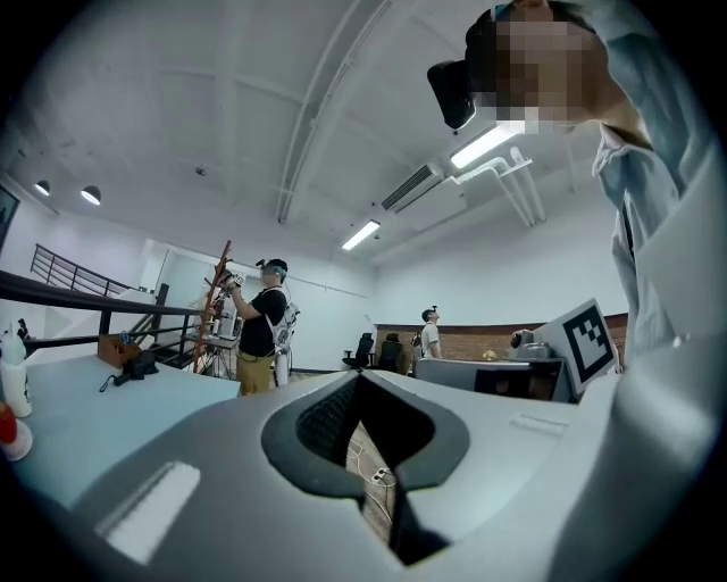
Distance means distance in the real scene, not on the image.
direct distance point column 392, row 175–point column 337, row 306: 3.2 m
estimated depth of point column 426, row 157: 2.0 m
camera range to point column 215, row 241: 3.1 m
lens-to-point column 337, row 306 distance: 4.3 m
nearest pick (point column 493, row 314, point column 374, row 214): point column 493, row 314
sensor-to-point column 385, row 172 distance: 2.3 m
